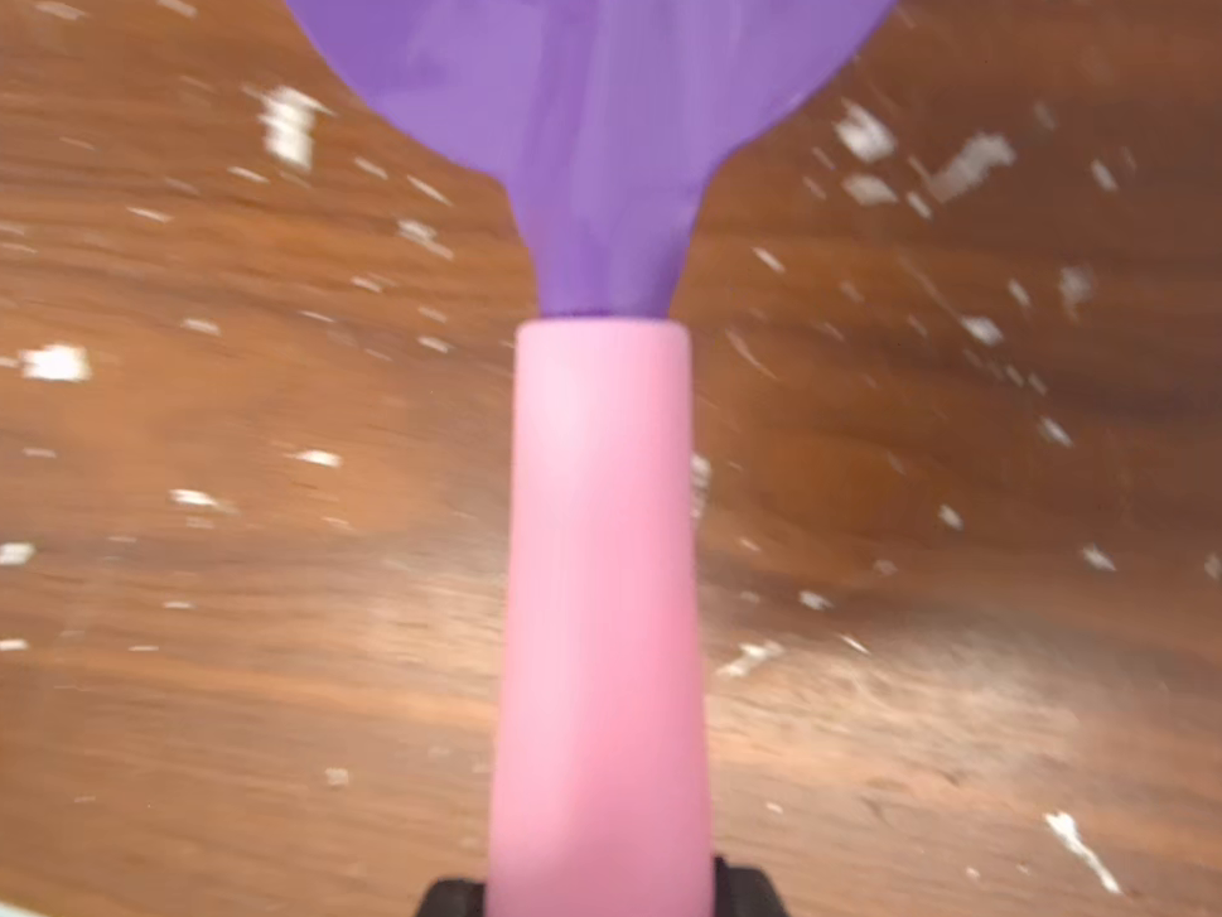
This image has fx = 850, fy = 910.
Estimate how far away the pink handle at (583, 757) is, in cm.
7.8
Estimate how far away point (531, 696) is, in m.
0.077
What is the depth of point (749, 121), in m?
0.087
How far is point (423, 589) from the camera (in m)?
0.194
